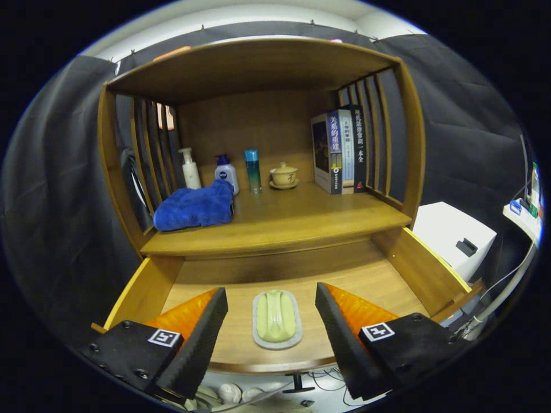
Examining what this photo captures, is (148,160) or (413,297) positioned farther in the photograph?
(148,160)

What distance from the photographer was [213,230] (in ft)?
1.172

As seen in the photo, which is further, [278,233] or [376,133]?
[376,133]

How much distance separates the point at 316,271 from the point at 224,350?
0.264m

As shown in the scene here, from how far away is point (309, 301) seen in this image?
301 mm

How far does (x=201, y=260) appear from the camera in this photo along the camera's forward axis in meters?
0.442

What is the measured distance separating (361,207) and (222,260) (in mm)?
362

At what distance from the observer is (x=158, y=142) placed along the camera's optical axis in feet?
1.271

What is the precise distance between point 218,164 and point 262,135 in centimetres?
18.0

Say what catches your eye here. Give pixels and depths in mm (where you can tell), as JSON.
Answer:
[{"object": "teal bottle", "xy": [252, 170], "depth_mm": 543}, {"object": "blue towel", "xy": [194, 207], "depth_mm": 348}, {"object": "white box", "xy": [453, 238]}, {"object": "wooden drawer", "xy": [414, 267], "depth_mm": 269}, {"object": "green scrub brush", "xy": [276, 319], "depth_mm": 231}, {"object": "small lidded cup", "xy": [283, 175], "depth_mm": 541}]

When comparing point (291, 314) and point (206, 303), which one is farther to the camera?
point (291, 314)

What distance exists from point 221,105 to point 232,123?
3.46 inches

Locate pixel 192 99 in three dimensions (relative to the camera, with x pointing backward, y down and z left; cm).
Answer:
(-46.7, -40.1, 26.2)

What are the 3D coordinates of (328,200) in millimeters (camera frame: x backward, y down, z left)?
(-457, -18, -131)

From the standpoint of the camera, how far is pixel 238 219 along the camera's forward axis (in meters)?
0.396

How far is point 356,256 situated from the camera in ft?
1.323

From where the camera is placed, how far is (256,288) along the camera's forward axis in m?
0.347

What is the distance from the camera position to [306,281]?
354 millimetres
